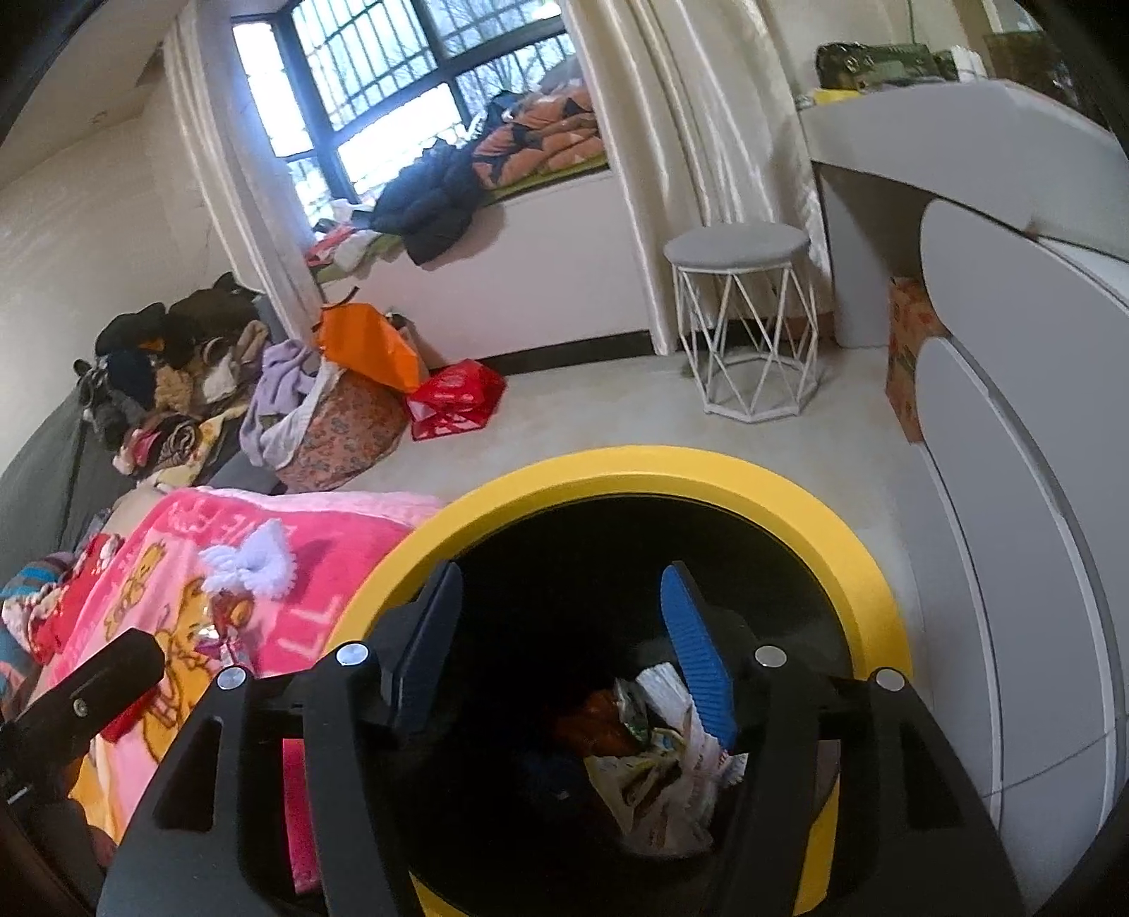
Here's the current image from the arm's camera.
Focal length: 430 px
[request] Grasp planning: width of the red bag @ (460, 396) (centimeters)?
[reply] 36
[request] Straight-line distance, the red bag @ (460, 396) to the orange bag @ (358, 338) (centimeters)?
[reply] 42
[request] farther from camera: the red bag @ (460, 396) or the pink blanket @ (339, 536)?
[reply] red bag
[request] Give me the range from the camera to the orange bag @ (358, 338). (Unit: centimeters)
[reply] 134
